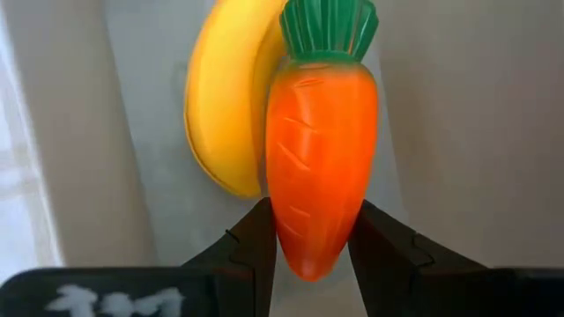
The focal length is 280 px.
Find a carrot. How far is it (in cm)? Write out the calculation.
Position in the image: (323, 99)
Endpoints: (266, 139), (375, 140)
Apparent span = √((375 - 266)² + (140 - 139)²) = 109 px
True span ≈ 3.3 cm
Distance from the camera = focal length × true span / apparent span = 280 × 3.3 / 109 = 8.5 cm
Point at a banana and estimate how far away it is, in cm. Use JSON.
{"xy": [238, 53], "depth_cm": 11.0}
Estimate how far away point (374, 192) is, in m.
0.153
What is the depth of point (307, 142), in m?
0.081
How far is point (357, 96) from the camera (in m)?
0.080
